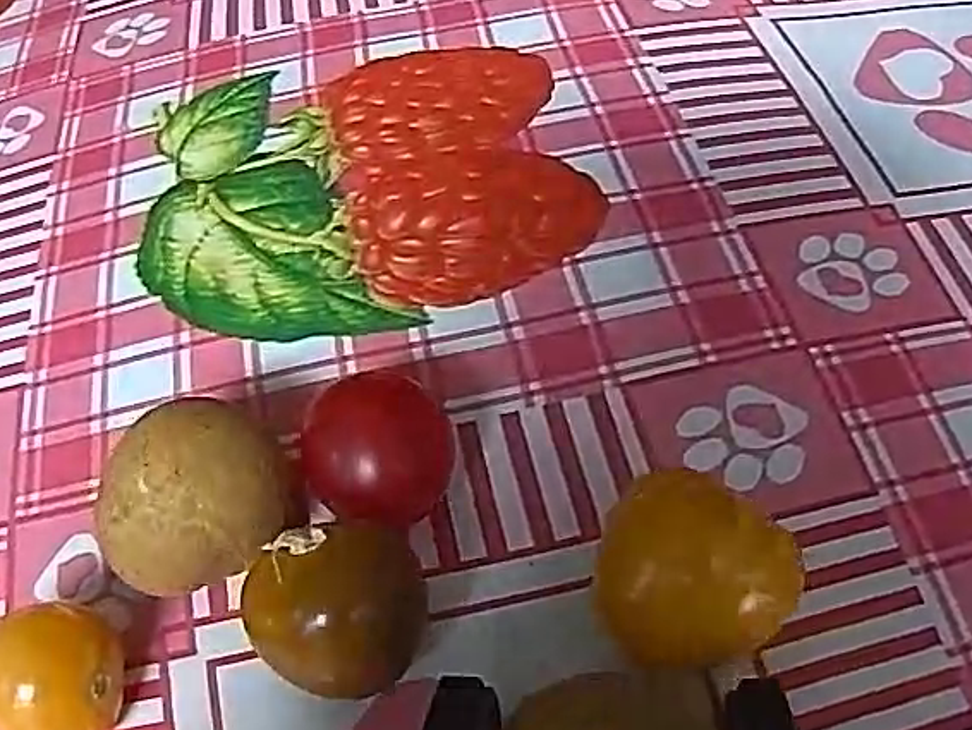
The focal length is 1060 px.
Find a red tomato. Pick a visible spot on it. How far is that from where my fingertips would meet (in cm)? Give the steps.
Where the fingertips would meet: at (610, 717), depth ≈ 13.1 cm
Red tomato: at (376, 447), depth ≈ 13.6 cm
Forward = object depth - fingertip depth = 13.6 - 13.1 = 0.5 cm
Right of the fingertips ≈ -3.0 cm
Down from the fingertips ≈ -3.4 cm
Straight-line distance = sqrt(forward^2 + right^2 + down^2) = sqrt(0.5^2 + (-3.0)^2 + (-3.4)^2) = 4.6 cm
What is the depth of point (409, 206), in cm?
18.6
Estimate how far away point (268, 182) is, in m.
0.190
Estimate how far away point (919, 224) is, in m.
0.185
